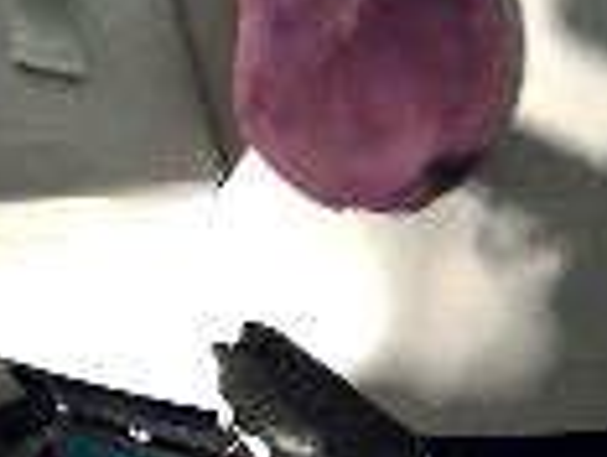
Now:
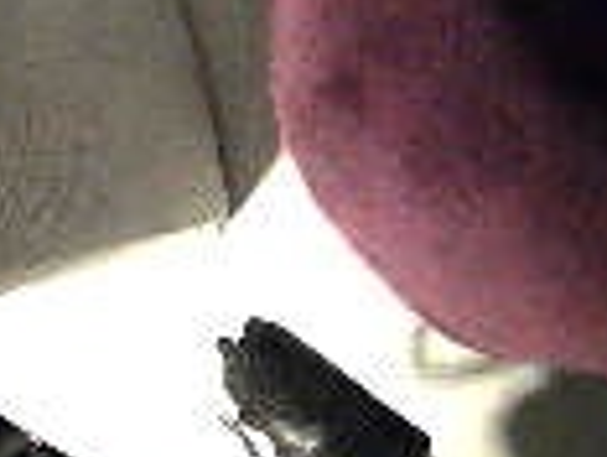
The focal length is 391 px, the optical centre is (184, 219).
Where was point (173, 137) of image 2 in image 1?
[194, 136]
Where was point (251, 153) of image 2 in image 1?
[233, 140]
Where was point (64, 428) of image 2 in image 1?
[105, 365]
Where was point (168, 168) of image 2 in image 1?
[192, 151]
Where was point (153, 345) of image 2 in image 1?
[178, 279]
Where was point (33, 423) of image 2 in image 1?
[77, 369]
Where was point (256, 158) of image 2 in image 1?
[237, 144]
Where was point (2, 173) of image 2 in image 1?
[123, 142]
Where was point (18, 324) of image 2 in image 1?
[70, 287]
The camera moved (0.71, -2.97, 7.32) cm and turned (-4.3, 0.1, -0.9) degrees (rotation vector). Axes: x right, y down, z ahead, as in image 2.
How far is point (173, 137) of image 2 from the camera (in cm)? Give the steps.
Match in image 1: (194, 136)
Lens distortion: small
Corrected for the turn = (194, 136) rotated by (4.3, -0.1, 0.9) degrees = (195, 105)
Shift in y = 105 − 137 = -32 px
Pixels from centre = 105 − 219 = -114 px
Depth = (focal length × move down − pixels from centre × move ahead) / shift = (391 × (-2.97) − (-114) × 7.32) / (-32) = (-1161.27 − (-834.48)) / (-32) = -326.79 / (-32) = 10.2 cm
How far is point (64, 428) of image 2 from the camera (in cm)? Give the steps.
Match in image 1: (105, 365)
Lens distortion: too large to triangulate
Estimated depth ≈ 18.1 cm
